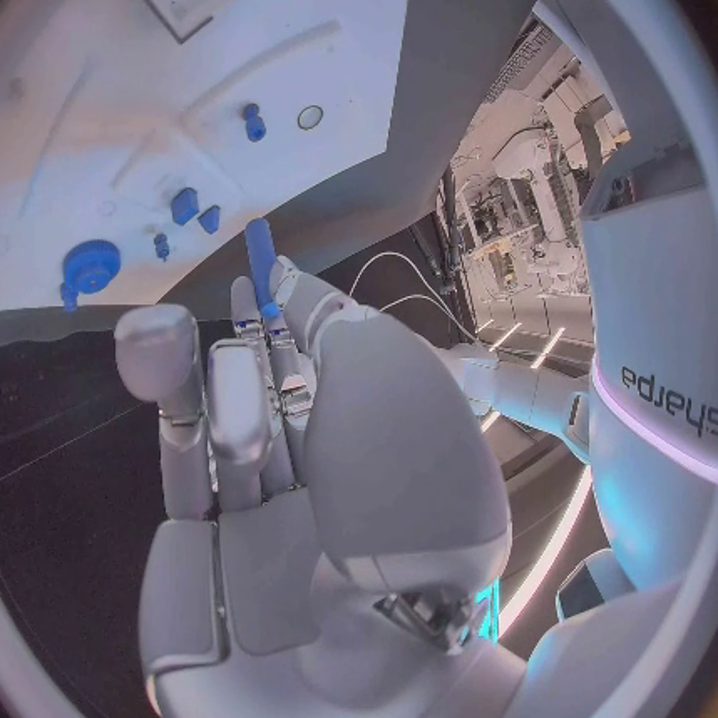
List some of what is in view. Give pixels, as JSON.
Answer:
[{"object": "slim blue peg", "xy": [258, 255]}]

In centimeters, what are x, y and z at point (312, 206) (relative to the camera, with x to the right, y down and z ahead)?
(-6.4, -17.5, 29.1)

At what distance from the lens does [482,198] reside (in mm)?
2968

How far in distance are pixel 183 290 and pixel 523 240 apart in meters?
3.827

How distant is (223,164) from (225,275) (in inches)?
9.67

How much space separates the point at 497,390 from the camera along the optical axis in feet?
1.299

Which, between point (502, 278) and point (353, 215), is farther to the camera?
point (502, 278)

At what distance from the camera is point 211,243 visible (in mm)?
234

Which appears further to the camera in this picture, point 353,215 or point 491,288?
point 491,288

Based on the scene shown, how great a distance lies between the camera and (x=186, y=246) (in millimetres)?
205

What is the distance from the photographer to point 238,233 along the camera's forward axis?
25.2 cm

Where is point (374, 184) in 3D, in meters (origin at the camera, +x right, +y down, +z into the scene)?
(0.027, -0.215, 0.311)

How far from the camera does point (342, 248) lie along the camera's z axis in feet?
1.809

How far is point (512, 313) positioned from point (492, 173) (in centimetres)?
219.3

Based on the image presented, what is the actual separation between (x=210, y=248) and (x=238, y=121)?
0.175m

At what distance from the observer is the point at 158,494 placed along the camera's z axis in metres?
0.503

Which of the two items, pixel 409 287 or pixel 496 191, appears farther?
pixel 496 191

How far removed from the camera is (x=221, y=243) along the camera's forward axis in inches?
9.81
